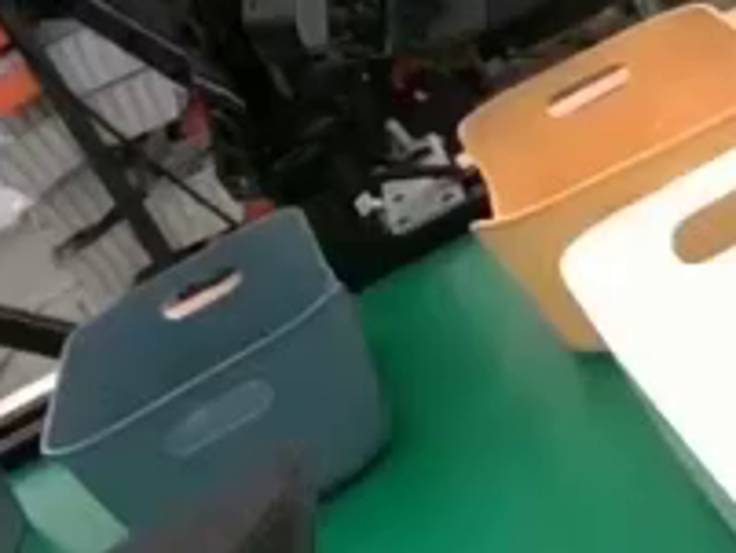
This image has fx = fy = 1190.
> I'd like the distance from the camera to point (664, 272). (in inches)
Close to 15.4 in.
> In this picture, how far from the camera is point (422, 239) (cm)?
Estimated at 71.7 cm.
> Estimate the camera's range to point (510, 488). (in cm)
Its depth is about 44.7 cm.
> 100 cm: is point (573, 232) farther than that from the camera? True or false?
False
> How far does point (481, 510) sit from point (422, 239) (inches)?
~11.7 in
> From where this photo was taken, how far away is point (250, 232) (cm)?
65.0 cm or so.
